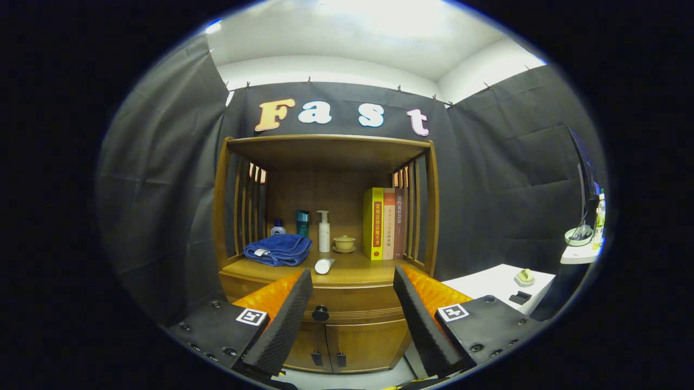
Estimate the true distance between the spot at pixel (353,278) and the shut drawer at pixel (352,308).
3.8in

How far from the spot at pixel (446,276) is the spot at pixel (333,127)?
71.2in

Which has the larger distance to the camera, the spot at pixel (446,276) or the shut drawer at pixel (352,308)?
The spot at pixel (446,276)

Does the spot at pixel (290,189) lie farther from the camera than the spot at pixel (406,118)? (yes/no)
No

I want to know how far the spot at pixel (336,212) is from the camera.
32.7in

What is the Euclidean distance between the spot at pixel (336,212) and the spot at pixel (420,90)?
89.1in

how far is the spot at pixel (290,189) from the spot at pixel (406,118) in real life
56.9in

